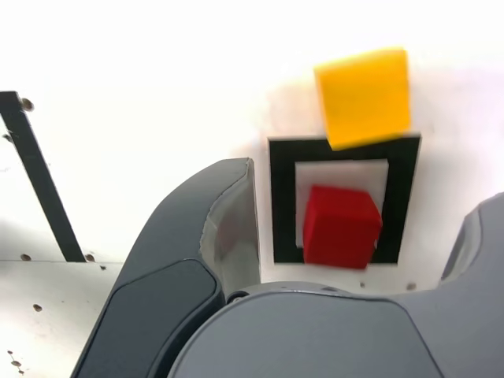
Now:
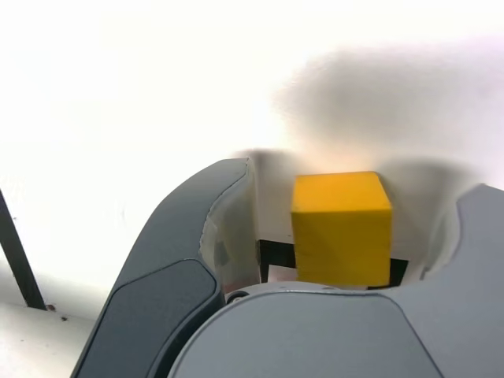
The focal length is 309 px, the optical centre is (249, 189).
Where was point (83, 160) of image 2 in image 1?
[113, 87]
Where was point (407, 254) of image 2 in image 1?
[420, 127]
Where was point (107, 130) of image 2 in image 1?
[134, 51]
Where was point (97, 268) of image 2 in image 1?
[132, 203]
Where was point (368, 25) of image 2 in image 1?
out of view
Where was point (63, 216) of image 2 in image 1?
[96, 153]
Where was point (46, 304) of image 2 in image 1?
[85, 254]
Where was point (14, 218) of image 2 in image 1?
[49, 165]
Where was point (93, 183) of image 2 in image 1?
[124, 110]
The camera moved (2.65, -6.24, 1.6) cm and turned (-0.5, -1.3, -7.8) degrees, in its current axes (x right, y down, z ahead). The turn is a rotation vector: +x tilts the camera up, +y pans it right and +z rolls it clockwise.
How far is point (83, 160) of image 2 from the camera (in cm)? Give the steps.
Match in image 1: (113, 87)
Lens distortion: small
With the camera's turn undone = (113, 87) rotated by (0.5, 1.3, 7.8) degrees = (136, 68)
Disparity in y = 68 − 160 = -92 px
Pixels from centre = 68 − 189 = -121 px
Depth = (focal length × move down − pixels from centre × move ahead) ÷ disparity = (309 × (-6.24) − (-121) × 1.6) ÷ (-92) = (-1928.16 − (-193.6)) ÷ (-92) = -1734.56 ÷ (-92) = 18.9 cm
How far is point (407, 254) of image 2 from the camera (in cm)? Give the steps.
Match in image 1: (420, 127)
Lens distortion: small
With the camera's turn undone = (420, 127) rotated by (0.5, 1.3, 7.8) degrees = (437, 148)
Disparity in y = 148 − 254 = -106 px
Pixels from centre = 148 − 189 = -41 px
Depth = (focal length × move down − pixels from centre × move ahead) ÷ disparity = (309 × (-6.24) − (-41) × 1.6) ÷ (-106) = (-1928.16 − (-65.6)) ÷ (-106) = -1862.56 ÷ (-106) = 17.6 cm
